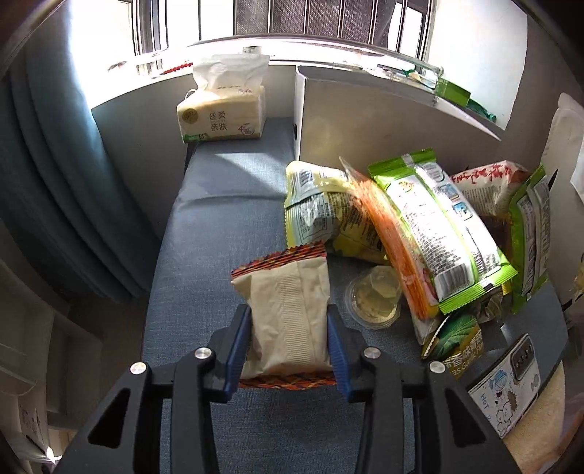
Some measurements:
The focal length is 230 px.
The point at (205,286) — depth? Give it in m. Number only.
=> 0.167
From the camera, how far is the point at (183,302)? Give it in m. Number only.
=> 0.157
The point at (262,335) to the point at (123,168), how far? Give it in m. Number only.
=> 0.541
